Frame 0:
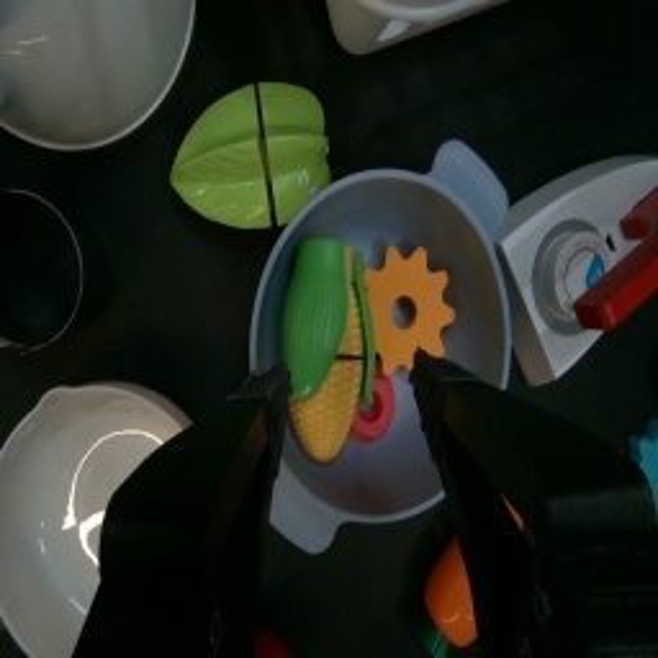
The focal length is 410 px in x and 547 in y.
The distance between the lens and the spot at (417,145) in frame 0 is 21 cm.
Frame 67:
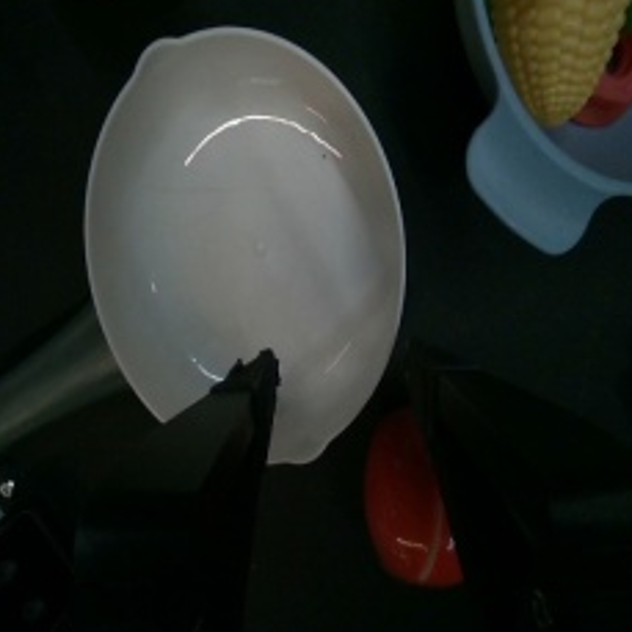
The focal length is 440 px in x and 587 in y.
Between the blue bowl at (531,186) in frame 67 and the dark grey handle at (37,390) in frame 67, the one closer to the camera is the blue bowl.
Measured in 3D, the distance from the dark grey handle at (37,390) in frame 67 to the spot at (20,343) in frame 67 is 2 cm.
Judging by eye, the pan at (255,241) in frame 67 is 16 cm from the camera.
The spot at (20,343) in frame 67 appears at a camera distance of 19 cm.
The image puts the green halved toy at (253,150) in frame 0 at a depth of 18 cm.
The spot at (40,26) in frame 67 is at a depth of 17 cm.
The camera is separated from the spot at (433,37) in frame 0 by 21 cm.
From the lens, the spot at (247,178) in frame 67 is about 16 cm away.
